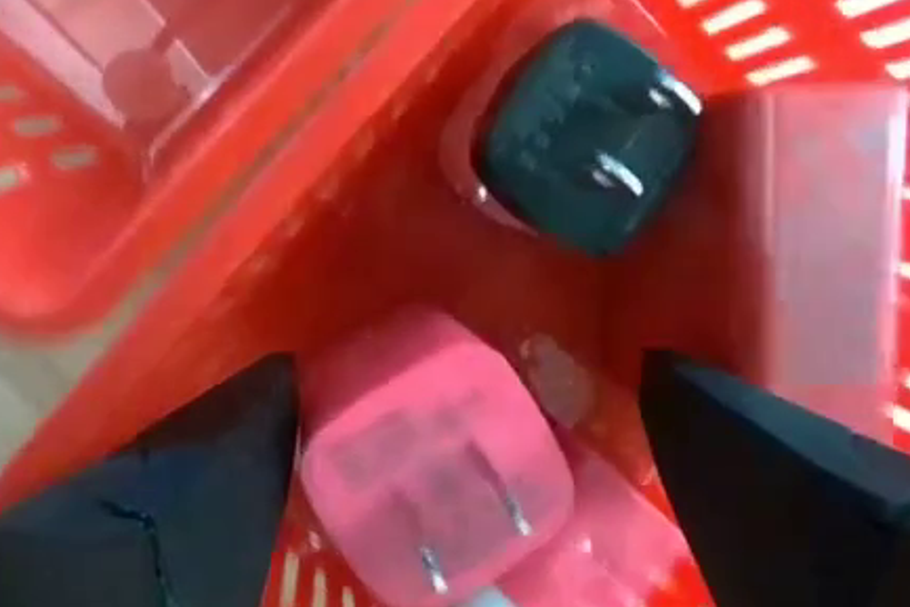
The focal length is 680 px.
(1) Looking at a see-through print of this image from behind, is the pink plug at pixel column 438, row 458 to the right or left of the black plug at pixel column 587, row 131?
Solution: Right.
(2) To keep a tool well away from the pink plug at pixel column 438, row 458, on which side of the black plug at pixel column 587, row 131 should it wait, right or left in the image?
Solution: Right.
